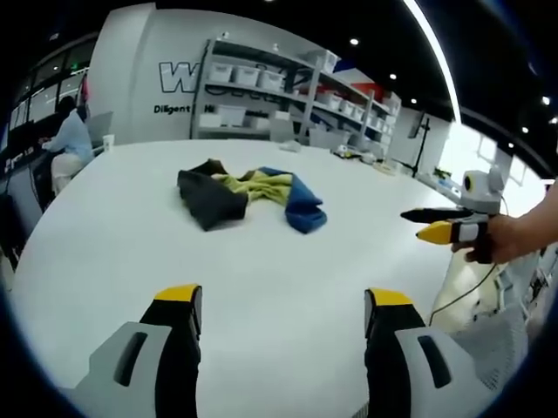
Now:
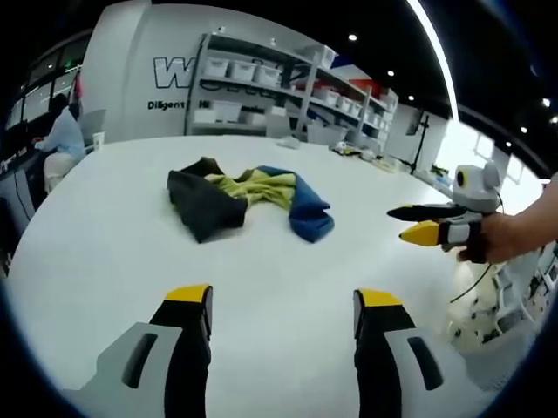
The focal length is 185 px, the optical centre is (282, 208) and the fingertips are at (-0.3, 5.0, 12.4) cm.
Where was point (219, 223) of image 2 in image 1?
[223, 215]
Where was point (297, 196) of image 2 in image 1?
[293, 193]
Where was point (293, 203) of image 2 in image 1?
[289, 199]
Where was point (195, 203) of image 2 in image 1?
[202, 198]
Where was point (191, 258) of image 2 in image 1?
[196, 248]
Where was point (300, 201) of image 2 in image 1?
[295, 197]
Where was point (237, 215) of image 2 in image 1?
[238, 209]
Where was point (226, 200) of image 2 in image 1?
[229, 196]
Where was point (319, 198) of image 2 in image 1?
[313, 195]
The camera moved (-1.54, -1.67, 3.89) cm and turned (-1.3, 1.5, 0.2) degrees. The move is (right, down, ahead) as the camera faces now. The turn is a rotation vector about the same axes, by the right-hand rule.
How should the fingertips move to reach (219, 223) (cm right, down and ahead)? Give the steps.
Same point in image 1: (223, 215)
Lens distortion: small
Without the rotation = (223, 215) rotated by (1.3, -1.5, -0.2) degrees = (218, 211)
Disparity in y = 211 - 223 = -12 px
Pixels from centre = 211 - 208 = 3 px
Depth = (focal length * move down - pixels from centre * move ahead) / disparity = (185 * (-1.67) - 3 * 3.89) / (-12) = (-308.95 - 11.67) / (-12) = -320.62 / (-12) = 26.7 cm
Right of the camera ≈ -9.5 cm
Down from the camera ≈ 2.4 cm
From the fingertips = (right, down, depth) - fingertips = (-9.5, 2.4, 26.7) - (-0.3, 5.0, 12.4) = (-9.2, -2.6, 14.3) cm
Between the fingers? no
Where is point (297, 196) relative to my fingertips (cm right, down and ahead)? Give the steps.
Same point in image 1: (293, 193)
Lens distortion: small
Without the rotation = (293, 193) rotated by (1.3, -1.5, -0.2) degrees = (288, 189)
Disparity in x = 288 - 297 = -9 px, too small to triangulate
Depth ≈ 34.2 cm
Right of the camera = (x - centre x) * depth / focal length = (297 - 282) * 34.2 / 185 = 2.8 cm
Down from the camera = (y - centre y) * depth / focal length = (196 - 208) * 34.2 / 185 = -2.2 cm
From the fingertips = (right, down, depth) - fingertips = (2.8, -2.2, 34.2) - (-0.3, 5.0, 12.4) = (3.1, -7.2, 21.8) cm
Between the fingers? no
